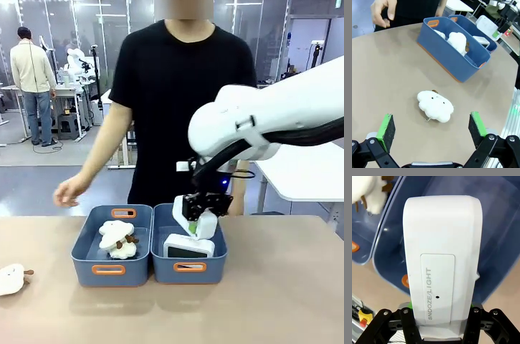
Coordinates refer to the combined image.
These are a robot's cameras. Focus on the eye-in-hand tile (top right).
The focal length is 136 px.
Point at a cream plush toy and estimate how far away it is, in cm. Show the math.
Position in the image: (435, 105)
Opposite edges: (418, 106), (453, 106)
Size in the image = 453 − 418 = 35 px
True size ≈ 9.2 cm
Distance from the camera = focal length × true size ÷ size in the image = 136 × 9.2 ÷ 35 = 35.7 cm
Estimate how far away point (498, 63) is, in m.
0.768
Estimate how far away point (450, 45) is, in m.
0.437
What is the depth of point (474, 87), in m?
0.512
